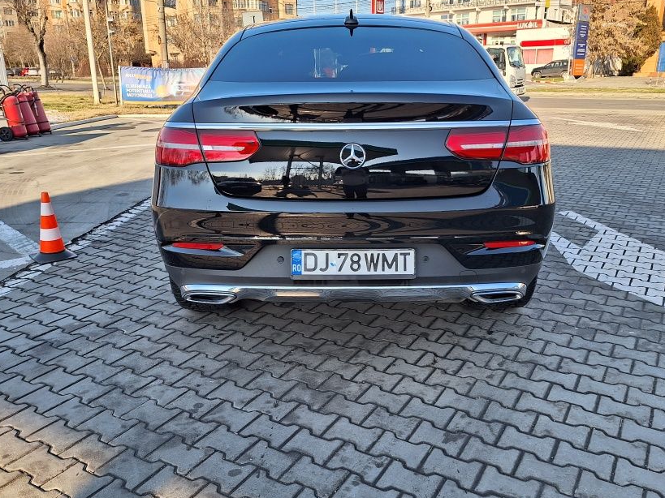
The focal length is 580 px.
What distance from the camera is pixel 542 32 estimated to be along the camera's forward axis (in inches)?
2282

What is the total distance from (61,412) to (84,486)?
617mm

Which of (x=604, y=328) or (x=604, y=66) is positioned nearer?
(x=604, y=328)

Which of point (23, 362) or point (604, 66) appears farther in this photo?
point (604, 66)

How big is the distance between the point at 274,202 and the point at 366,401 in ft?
3.48

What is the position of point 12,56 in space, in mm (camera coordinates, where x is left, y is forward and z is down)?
(35936, 65317, -21673)

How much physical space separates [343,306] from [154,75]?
68.1 ft

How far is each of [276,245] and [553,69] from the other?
54.2 m

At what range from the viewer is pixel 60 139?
14174 mm

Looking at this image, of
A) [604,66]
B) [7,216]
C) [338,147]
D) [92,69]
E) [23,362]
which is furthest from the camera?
[604,66]

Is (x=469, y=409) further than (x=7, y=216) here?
No

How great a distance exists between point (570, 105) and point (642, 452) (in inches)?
925

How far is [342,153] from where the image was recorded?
2.64m

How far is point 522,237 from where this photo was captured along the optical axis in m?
2.80

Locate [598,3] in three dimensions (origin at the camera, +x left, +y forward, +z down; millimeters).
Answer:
(-23035, 49462, -21234)

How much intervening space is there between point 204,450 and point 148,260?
2821 mm

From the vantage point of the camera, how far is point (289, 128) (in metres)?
2.65

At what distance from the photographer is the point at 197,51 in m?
46.0

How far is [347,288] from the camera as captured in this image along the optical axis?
2.83m

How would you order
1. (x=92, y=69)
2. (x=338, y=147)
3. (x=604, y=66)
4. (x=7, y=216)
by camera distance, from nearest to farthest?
(x=338, y=147)
(x=7, y=216)
(x=92, y=69)
(x=604, y=66)

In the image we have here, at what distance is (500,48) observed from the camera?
22.6m

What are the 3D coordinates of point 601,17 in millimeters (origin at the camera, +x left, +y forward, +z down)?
(-23406, 49806, -20178)

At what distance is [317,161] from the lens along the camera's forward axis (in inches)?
105
